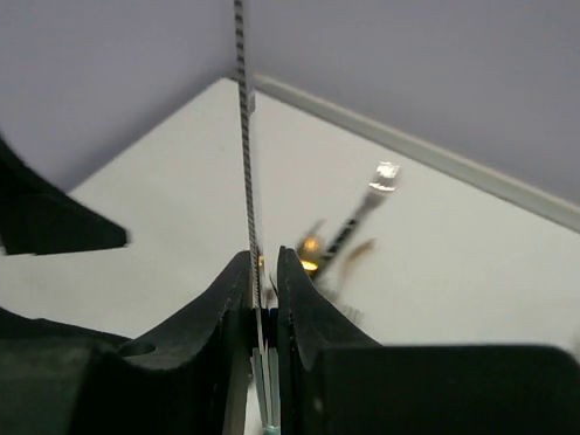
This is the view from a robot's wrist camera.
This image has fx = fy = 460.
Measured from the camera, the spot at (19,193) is 25 cm away.
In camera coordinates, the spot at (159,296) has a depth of 54 cm.
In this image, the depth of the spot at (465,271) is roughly 51 cm.
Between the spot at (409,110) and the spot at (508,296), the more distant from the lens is the spot at (409,110).
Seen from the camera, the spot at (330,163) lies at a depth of 63 cm.
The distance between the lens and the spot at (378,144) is 65 cm.
